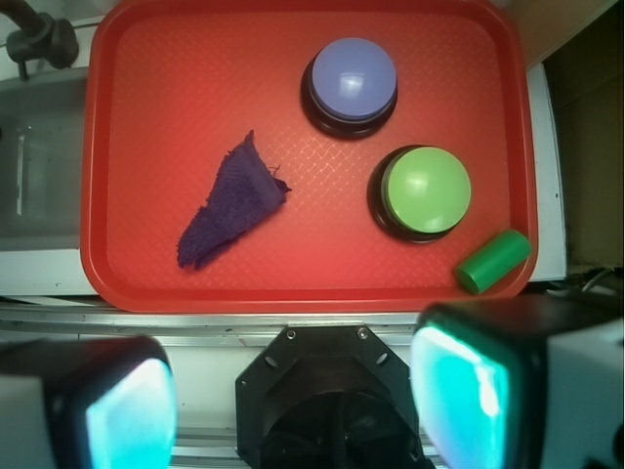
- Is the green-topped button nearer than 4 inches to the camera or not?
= No
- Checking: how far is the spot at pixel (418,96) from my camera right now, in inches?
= 11.8
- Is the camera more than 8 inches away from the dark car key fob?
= Not in this picture
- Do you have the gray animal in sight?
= No
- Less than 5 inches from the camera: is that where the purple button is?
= No
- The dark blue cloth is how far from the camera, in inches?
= 11.2
